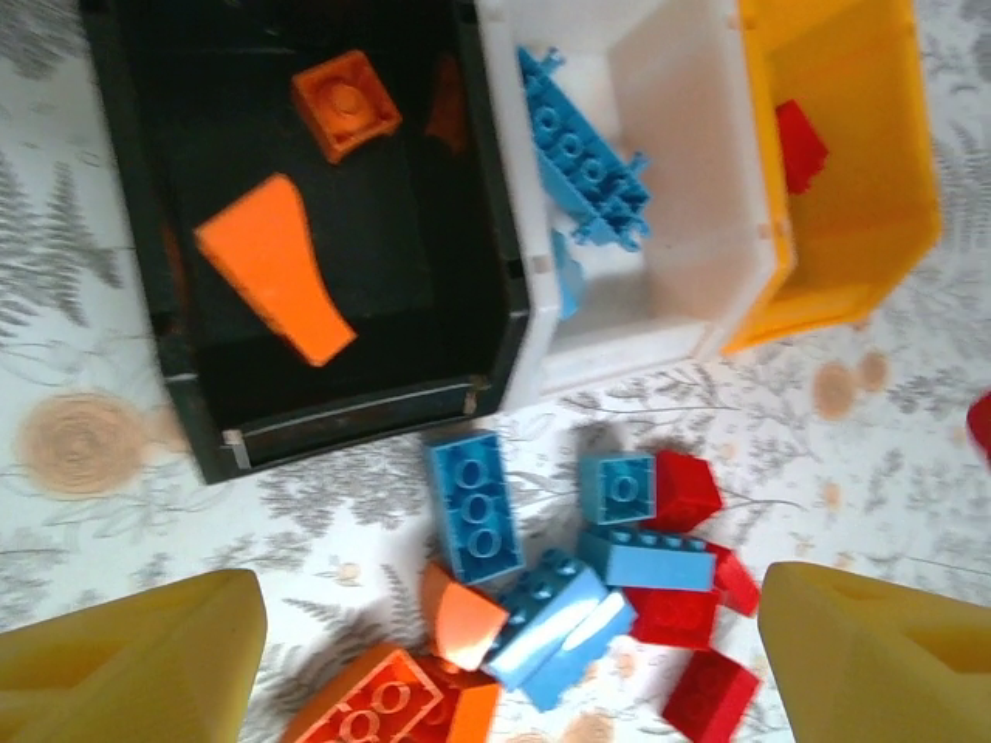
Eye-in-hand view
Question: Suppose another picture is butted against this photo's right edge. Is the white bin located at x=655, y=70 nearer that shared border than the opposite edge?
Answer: yes

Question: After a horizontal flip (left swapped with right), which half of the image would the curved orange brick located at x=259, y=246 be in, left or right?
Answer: right

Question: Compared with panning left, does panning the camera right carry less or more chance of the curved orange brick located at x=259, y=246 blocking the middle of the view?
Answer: less

